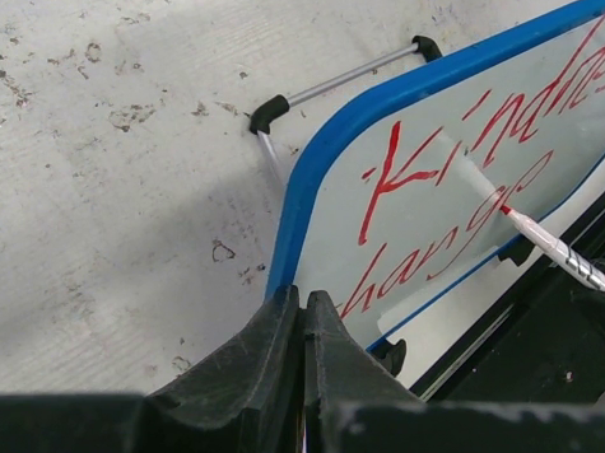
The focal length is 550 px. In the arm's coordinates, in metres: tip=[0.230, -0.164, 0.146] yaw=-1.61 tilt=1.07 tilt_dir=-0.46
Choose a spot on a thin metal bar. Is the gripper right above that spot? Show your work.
Thin metal bar: at (406, 51)
Where the gripper would land: (141, 281)
Offset right in the picture ≈ 0.168 m
Offset up in the picture ≈ 0.148 m
Picture right, in the arm's axes = (cos(yaw), sin(yaw)) = (cos(-1.61), sin(-1.61)) = (-0.039, -0.999)
Picture up, in the arm's axes = (-sin(yaw), cos(yaw)) = (0.999, -0.039)
Move = offset right · picture right + offset up · picture up = 0.168 · (-0.039, -0.999) + 0.148 · (0.999, -0.039) = (0.141, -0.174) m
Goal = tip + move = (0.230, -0.164) + (0.141, -0.174) = (0.371, -0.338) m
Length of the move = √(0.141² + (-0.174)²) = 0.224 m
Lined up (within 0.02 m)? 0.224 ≥ 0.02, so no
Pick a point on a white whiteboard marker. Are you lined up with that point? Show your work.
White whiteboard marker: at (578, 265)
Where the gripper would land: (141, 281)
Offset right in the picture ≈ 0.189 m
Offset up in the picture ≈ 0.009 m
Picture right, in the arm's axes = (cos(yaw), sin(yaw)) = (cos(-1.61), sin(-1.61)) = (-0.039, -0.999)
Picture up, in the arm's axes = (-sin(yaw), cos(yaw)) = (0.999, -0.039)
Move = offset right · picture right + offset up · picture up = 0.189 · (-0.039, -0.999) + 0.009 · (0.999, -0.039) = (0.002, -0.189) m
Goal = tip + move = (0.230, -0.164) + (0.002, -0.189) = (0.232, -0.353) m
Length of the move = √(0.002² + (-0.189)²) = 0.189 m
Lined up (within 0.02 m)? 0.189 ≥ 0.02, so no
